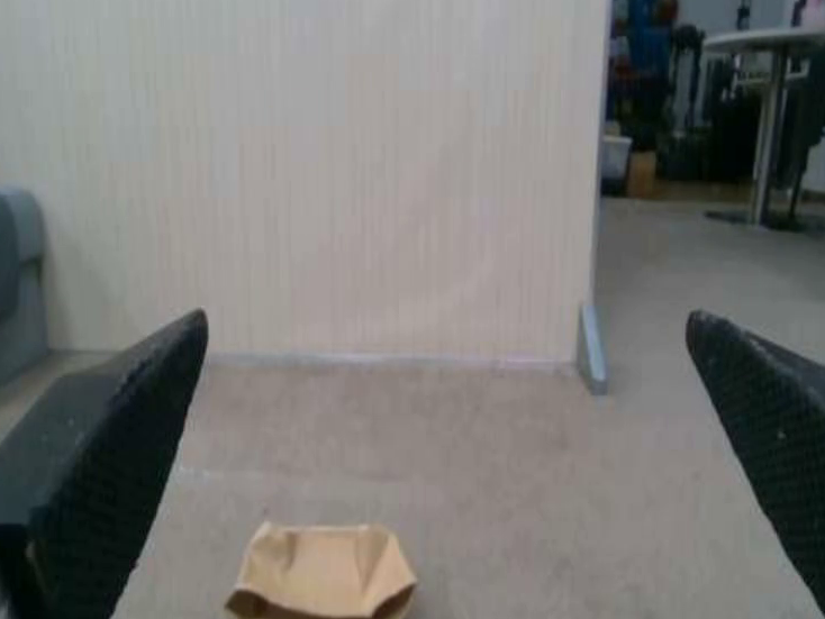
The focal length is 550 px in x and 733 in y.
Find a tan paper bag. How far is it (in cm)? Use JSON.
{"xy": [319, 582], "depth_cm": 56.7}
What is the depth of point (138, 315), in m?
1.255
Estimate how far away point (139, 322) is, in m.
1.263
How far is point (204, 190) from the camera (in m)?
1.186
